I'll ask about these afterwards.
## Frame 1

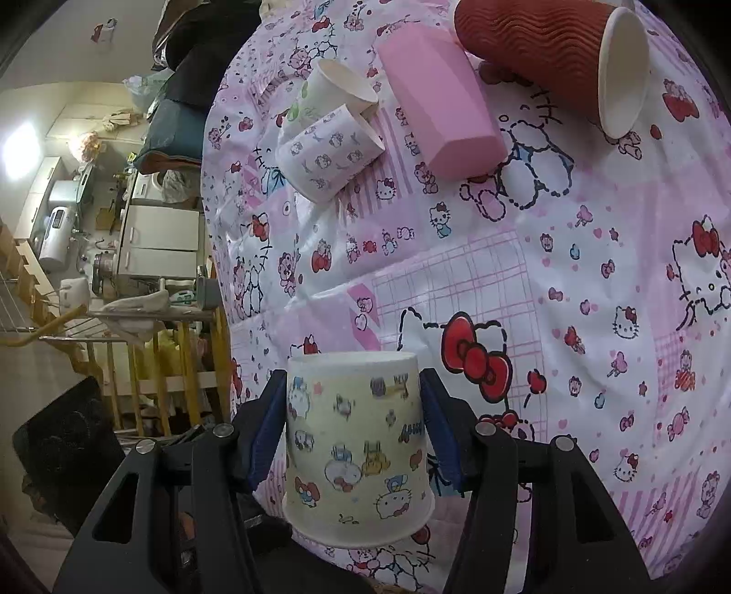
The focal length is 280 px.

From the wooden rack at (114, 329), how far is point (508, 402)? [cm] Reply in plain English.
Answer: ~164.9 centimeters
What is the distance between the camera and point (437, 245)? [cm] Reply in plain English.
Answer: Somewhere near 18.3 centimeters.
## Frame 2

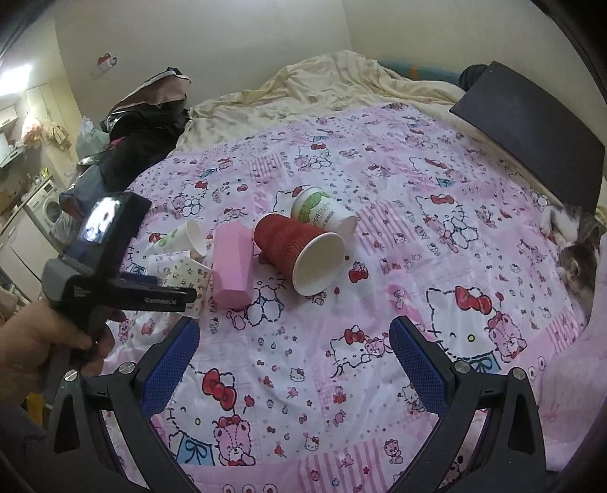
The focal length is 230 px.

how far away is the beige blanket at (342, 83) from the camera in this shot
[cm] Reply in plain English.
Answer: About 106.4 centimeters.
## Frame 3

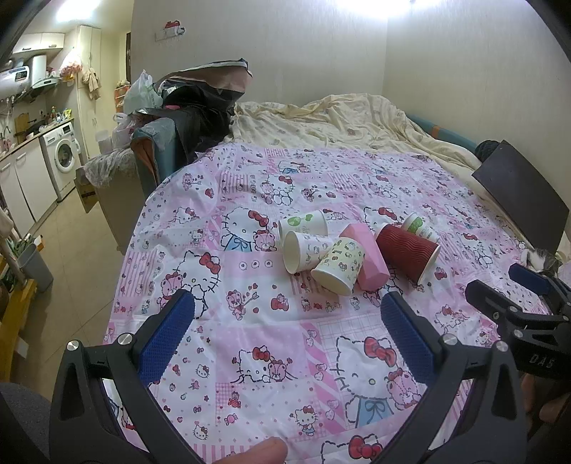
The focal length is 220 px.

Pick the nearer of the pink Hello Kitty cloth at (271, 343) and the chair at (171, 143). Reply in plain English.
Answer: The pink Hello Kitty cloth, I think.
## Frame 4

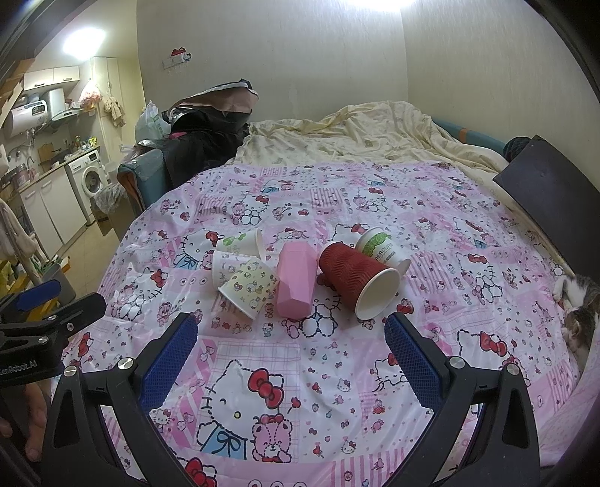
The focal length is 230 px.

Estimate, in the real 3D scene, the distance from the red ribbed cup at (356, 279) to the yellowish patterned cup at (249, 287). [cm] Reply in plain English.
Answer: About 14.3 centimeters, straight-line.
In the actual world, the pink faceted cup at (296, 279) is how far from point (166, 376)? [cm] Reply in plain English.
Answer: The distance is about 26.3 centimeters.
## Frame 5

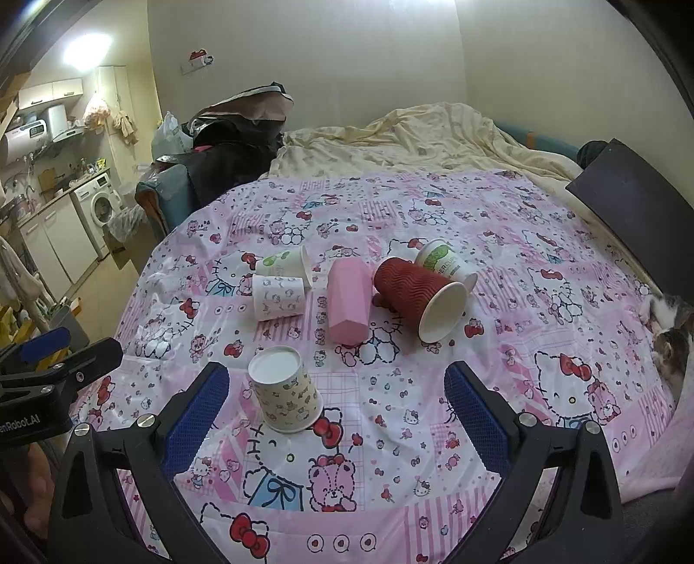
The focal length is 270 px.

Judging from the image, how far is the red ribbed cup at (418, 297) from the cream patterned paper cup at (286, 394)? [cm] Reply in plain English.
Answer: roughly 18.5 centimeters
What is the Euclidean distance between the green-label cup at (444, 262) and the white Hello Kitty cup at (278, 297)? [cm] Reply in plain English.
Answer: ~23.5 centimeters
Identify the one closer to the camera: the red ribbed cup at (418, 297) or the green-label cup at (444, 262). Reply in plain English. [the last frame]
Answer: It's the red ribbed cup.
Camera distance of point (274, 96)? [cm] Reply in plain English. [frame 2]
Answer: Around 115.3 centimeters.
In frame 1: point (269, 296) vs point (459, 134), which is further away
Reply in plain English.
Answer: Farther: point (269, 296)
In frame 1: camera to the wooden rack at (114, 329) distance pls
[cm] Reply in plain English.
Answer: Maybe 108.1 centimeters.
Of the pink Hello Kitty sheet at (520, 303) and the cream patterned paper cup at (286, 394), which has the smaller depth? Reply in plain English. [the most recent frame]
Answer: The cream patterned paper cup, by the look of it.
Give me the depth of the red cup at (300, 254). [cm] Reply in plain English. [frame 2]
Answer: About 25.9 centimeters from the camera.
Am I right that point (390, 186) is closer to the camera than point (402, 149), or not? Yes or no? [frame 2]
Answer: yes
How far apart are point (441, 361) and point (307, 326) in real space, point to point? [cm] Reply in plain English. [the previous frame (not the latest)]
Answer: Roughly 26.9 centimeters in a straight line.
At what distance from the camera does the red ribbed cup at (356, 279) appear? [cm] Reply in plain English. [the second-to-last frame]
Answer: Depth: 30.0 centimeters.
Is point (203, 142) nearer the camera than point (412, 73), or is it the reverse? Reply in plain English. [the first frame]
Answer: point (412, 73)
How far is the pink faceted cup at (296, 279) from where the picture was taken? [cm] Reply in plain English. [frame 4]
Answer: Roughly 33.1 centimeters from the viewpoint.
